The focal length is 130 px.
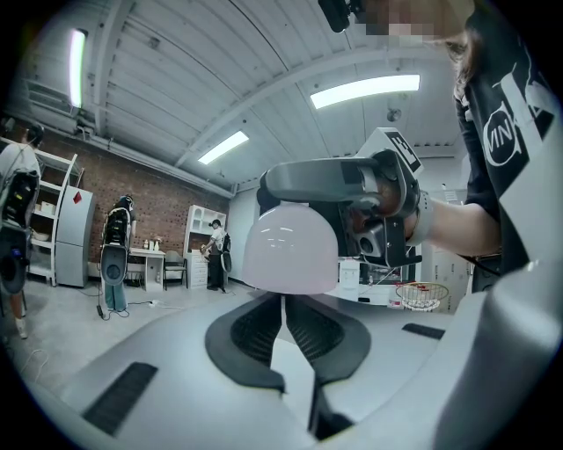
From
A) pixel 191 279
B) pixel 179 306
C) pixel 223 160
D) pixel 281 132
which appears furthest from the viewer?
pixel 223 160

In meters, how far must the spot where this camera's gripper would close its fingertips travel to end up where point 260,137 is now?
2.563

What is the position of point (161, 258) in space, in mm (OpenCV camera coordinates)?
(-2444, 703, 2103)

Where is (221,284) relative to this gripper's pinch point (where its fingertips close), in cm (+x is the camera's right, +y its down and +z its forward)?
(-134.5, 127.5, 252.6)

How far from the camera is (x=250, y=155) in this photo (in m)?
2.573

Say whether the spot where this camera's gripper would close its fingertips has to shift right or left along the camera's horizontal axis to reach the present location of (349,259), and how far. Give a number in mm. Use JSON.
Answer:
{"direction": "right", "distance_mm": 1061}

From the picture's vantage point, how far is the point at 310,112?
1538 millimetres

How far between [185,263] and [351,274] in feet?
10.756

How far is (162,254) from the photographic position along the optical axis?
2.041 metres

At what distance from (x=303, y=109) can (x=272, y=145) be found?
36.73 inches

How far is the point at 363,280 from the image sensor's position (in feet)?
7.077

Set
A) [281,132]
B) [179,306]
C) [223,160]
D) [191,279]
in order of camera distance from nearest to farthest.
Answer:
[179,306]
[281,132]
[191,279]
[223,160]

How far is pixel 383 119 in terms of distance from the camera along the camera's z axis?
139.3 cm

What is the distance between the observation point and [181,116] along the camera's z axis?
1.438 meters

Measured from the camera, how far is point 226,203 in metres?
3.941

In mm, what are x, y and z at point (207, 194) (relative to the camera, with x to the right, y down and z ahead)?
(-2099, -836, 3400)

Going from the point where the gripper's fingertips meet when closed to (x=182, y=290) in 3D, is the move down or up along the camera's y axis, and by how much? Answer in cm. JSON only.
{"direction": "down", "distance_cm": 126.8}

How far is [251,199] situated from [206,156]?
1794mm

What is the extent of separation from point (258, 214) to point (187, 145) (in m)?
2.326

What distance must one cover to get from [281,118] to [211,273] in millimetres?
3192

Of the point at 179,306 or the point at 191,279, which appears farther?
the point at 191,279

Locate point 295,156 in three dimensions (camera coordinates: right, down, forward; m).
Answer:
(0.275, -1.423, 2.569)

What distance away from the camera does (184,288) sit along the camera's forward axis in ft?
7.276

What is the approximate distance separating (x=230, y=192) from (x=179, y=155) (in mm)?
1798

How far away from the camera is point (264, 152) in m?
2.487

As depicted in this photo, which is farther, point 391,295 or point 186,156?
point 186,156

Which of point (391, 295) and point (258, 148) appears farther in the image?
point (258, 148)
